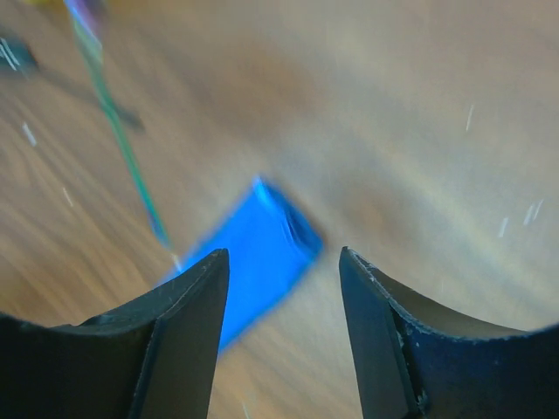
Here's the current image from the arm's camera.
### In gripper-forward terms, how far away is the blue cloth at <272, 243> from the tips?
Roughly 7.8cm.

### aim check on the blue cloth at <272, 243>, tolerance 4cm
No

